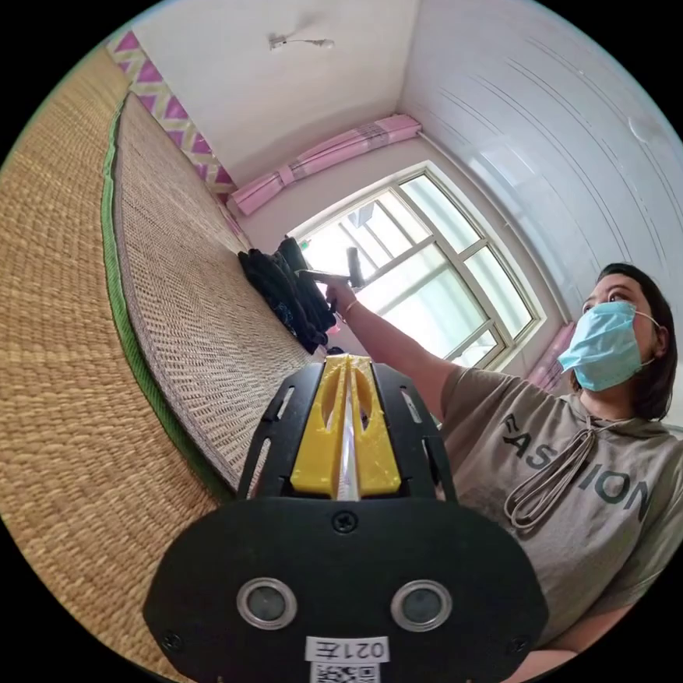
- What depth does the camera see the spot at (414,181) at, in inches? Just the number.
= 81.9
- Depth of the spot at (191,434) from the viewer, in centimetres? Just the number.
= 12.5
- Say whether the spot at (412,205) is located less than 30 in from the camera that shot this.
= no
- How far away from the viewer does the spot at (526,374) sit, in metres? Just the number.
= 1.856
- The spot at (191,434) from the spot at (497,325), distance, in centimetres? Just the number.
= 259.9
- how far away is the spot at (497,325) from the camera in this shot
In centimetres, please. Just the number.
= 199.9
